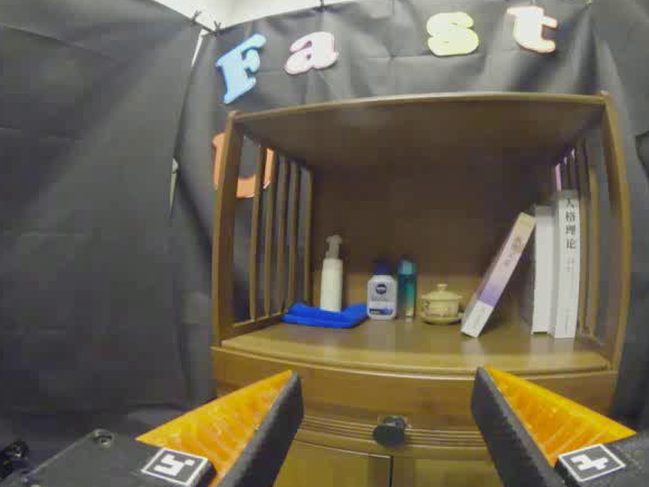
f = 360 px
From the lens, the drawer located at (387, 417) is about 38.8 centimetres away.
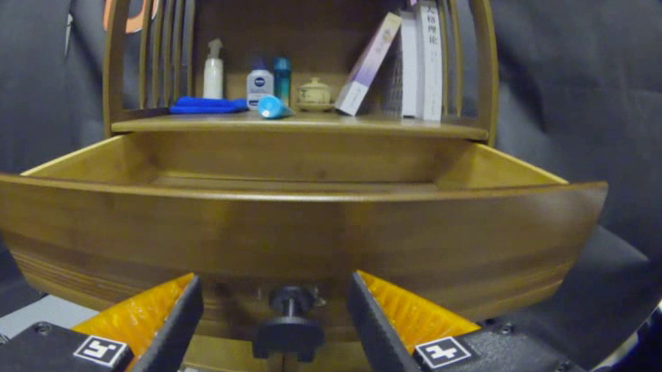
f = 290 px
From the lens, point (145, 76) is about 38.5 centimetres away.
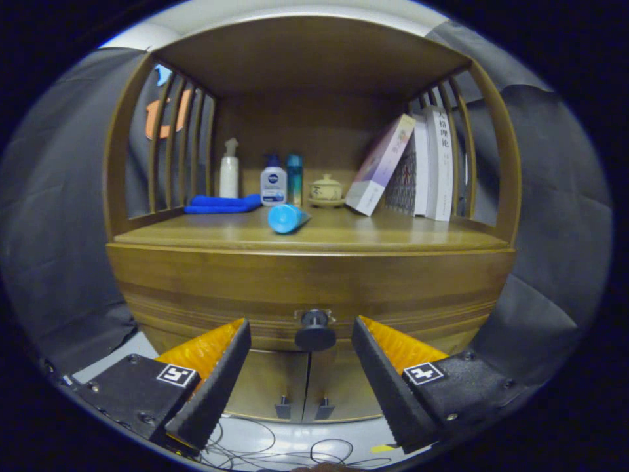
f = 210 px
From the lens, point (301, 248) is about 19.0 centimetres away.
